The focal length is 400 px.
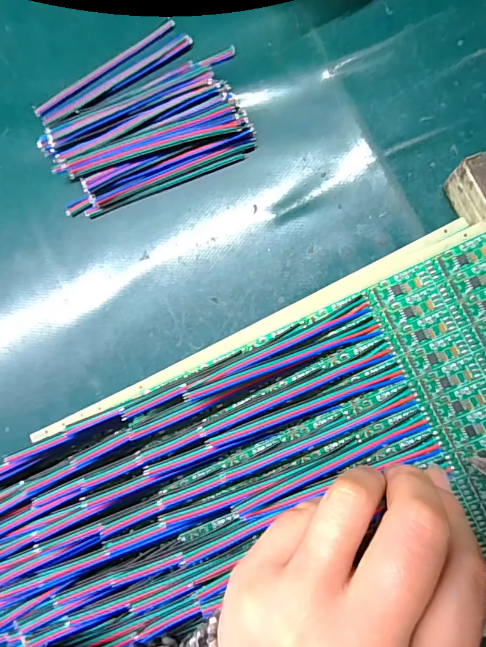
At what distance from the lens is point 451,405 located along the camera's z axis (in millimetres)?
184

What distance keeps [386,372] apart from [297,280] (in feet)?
0.215

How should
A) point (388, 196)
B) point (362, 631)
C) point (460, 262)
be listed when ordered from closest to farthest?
point (362, 631), point (460, 262), point (388, 196)

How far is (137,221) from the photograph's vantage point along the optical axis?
0.765ft

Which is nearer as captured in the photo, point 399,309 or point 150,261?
point 399,309

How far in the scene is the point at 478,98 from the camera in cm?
21.0

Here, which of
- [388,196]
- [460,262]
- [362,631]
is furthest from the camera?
[388,196]

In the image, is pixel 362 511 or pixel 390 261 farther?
pixel 390 261

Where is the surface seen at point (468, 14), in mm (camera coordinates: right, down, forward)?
(120, -164, 213)

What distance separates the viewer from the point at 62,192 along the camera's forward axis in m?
0.241

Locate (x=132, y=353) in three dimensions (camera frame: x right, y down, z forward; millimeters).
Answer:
(-62, 17, 226)

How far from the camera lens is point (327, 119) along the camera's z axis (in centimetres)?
22.0

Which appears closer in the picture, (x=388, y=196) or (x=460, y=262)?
(x=460, y=262)

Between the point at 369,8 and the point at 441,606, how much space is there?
279mm

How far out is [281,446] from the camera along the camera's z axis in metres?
0.194

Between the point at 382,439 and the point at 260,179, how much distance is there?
5.89 inches

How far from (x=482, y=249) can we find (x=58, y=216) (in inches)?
9.03

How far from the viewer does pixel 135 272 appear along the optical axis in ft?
0.753

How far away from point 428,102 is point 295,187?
82 mm

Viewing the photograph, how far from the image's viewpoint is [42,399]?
22.9cm

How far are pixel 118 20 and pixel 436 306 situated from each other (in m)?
0.245

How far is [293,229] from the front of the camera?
0.218 meters

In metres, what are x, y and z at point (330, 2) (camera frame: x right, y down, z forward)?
(0.049, -0.180, 0.225)
